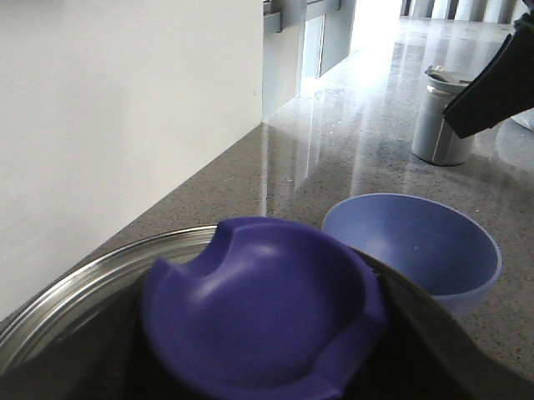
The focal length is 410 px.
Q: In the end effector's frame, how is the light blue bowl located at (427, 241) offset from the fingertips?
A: Right 170 mm, down 134 mm, forward 281 mm
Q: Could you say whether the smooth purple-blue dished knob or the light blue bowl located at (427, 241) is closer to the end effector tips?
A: The smooth purple-blue dished knob
